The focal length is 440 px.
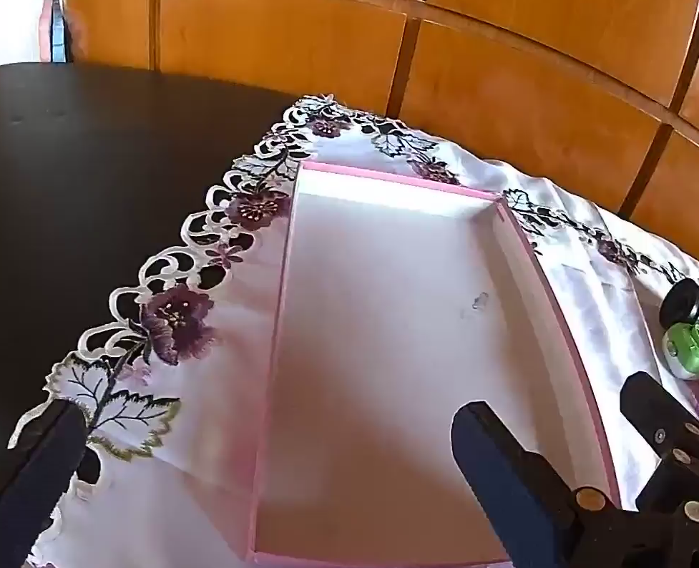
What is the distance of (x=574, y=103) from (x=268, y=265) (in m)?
0.470

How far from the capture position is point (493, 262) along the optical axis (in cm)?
35.0

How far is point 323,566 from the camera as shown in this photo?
14.5 cm

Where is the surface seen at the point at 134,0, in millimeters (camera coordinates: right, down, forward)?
(-316, -451, 524)

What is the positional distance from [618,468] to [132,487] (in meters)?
0.289

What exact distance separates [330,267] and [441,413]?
0.412ft

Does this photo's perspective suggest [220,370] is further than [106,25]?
No

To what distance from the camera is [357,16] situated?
0.497 m

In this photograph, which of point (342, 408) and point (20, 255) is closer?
point (342, 408)

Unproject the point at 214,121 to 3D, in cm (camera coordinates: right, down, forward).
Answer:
(-14.6, -18.3, 45.2)

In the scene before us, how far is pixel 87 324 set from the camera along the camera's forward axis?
8.98 inches

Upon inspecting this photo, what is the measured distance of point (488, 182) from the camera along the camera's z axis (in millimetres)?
467

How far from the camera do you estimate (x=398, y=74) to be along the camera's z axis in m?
0.536

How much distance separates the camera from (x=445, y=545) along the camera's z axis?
0.595ft

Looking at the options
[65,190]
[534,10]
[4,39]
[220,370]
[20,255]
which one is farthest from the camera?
[4,39]

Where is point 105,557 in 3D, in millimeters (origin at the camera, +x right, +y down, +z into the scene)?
(-99, 122, 142)

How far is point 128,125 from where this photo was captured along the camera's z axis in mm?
422

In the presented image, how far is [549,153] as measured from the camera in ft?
1.802

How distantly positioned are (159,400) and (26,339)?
0.319 ft

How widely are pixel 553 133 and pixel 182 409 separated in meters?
0.557

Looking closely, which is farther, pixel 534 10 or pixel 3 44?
pixel 3 44

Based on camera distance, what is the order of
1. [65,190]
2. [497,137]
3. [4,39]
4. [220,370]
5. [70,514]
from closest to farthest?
[70,514] → [220,370] → [65,190] → [497,137] → [4,39]

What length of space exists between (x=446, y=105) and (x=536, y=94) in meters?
0.127
